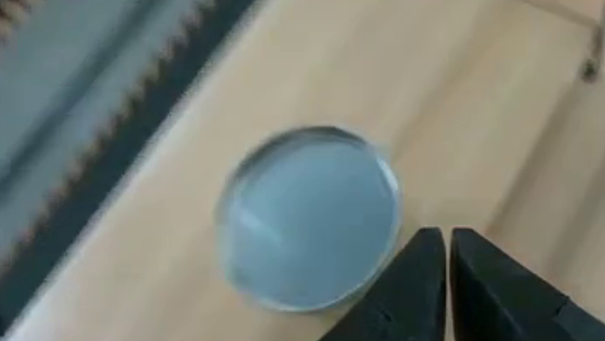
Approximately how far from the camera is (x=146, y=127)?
1.544m

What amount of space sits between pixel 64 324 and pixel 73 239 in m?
1.217

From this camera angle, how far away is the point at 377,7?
13.42 inches

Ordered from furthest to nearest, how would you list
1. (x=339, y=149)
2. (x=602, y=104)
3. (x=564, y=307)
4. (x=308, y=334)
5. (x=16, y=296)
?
(x=16, y=296), (x=602, y=104), (x=308, y=334), (x=339, y=149), (x=564, y=307)

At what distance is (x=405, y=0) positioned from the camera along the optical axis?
33.6 centimetres

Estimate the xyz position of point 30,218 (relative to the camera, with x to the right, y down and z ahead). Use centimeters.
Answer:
(-67.6, 12.0, 154.7)

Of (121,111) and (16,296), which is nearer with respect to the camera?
(16,296)

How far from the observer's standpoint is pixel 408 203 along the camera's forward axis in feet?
0.953

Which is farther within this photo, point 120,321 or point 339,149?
point 120,321

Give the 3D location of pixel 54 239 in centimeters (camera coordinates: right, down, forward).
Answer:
(-59.8, 16.8, 149.7)

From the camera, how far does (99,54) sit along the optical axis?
1.708 meters

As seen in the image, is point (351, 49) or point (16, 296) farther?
point (16, 296)

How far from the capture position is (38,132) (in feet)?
5.446

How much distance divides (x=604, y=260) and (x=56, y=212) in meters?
1.468

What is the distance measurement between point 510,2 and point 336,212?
7.52 inches

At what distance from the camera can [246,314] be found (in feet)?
0.985

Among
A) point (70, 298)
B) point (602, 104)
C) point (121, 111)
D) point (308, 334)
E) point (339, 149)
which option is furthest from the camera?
point (121, 111)

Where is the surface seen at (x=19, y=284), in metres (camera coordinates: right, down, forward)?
(-0.666, 0.272, 1.474)

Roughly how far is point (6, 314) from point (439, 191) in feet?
4.684

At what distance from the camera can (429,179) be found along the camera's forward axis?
29.1 cm

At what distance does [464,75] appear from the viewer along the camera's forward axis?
0.999 ft

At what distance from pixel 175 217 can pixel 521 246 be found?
198 millimetres

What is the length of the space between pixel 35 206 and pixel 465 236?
5.311 ft
